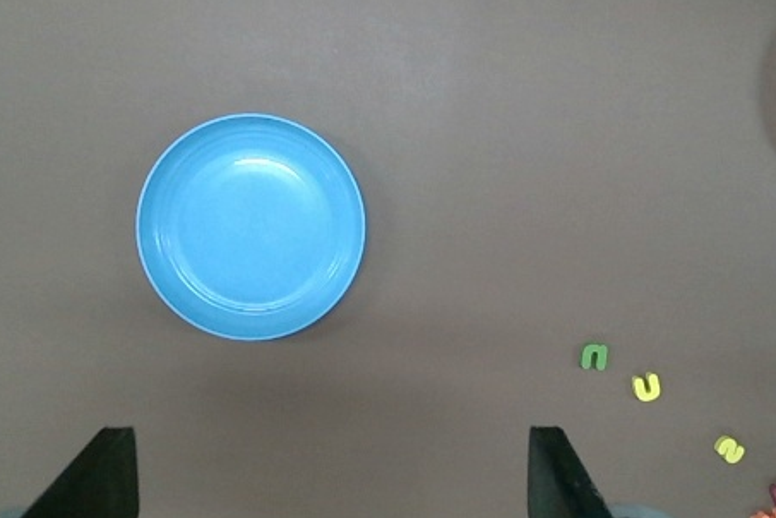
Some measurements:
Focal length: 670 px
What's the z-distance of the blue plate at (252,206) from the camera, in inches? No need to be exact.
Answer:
23
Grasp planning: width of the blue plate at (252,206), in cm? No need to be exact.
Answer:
20
